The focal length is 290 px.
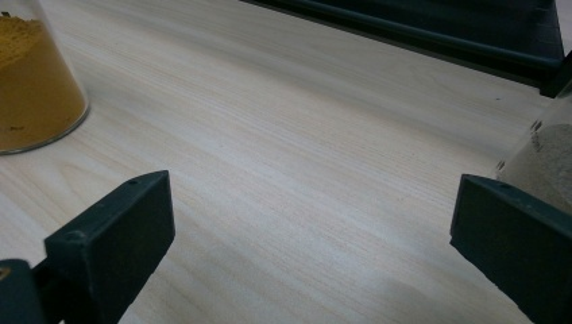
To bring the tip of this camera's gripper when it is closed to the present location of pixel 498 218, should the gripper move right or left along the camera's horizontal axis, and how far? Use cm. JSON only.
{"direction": "right", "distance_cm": 4.6}

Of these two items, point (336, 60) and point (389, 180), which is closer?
point (389, 180)

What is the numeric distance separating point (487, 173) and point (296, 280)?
126mm

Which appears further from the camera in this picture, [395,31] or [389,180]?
[395,31]

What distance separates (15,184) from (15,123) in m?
0.031

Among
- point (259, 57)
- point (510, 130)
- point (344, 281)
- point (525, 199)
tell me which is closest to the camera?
point (525, 199)

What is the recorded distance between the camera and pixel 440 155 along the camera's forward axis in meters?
0.171

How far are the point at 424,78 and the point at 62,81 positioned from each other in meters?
0.245

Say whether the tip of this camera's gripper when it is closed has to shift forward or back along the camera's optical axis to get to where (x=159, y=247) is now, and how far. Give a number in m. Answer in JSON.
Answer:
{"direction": "back", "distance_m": 0.032}

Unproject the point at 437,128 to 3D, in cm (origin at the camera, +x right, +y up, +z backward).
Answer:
(9.9, 2.1, -18.9)

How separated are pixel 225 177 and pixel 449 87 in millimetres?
189

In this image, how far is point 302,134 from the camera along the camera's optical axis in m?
0.177

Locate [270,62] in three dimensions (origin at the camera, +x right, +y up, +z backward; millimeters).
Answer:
(-12, 79, -235)

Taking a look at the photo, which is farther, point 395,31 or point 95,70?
point 395,31

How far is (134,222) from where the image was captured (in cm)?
6.8

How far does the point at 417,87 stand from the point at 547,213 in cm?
17.8

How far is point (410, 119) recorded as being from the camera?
194 mm

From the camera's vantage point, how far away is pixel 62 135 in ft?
0.531

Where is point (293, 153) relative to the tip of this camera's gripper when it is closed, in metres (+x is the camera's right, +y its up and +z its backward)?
(-0.004, 0.011, -0.053)

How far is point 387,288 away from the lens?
0.381 ft

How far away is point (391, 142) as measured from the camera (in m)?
0.177

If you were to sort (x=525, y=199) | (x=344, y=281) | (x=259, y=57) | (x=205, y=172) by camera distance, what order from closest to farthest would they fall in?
(x=525, y=199) → (x=344, y=281) → (x=205, y=172) → (x=259, y=57)

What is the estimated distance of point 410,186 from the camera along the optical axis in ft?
0.503

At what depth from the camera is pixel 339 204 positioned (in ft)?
0.468

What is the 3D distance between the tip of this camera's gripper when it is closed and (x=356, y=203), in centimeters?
4.3

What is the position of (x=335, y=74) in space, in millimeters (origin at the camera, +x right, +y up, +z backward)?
(39, 68, -228)

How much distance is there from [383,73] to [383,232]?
149 millimetres
